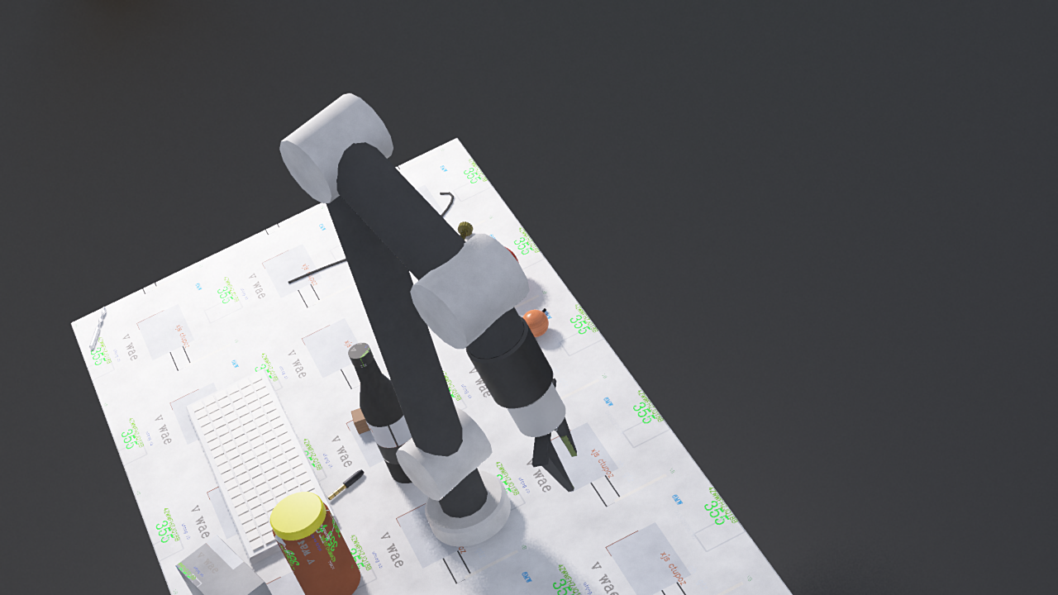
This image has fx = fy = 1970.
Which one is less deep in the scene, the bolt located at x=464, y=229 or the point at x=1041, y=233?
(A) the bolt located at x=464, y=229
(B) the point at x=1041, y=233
A
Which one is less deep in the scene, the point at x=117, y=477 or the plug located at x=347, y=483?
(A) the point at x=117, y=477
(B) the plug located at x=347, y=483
B
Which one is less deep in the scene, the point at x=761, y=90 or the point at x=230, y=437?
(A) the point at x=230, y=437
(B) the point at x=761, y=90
A
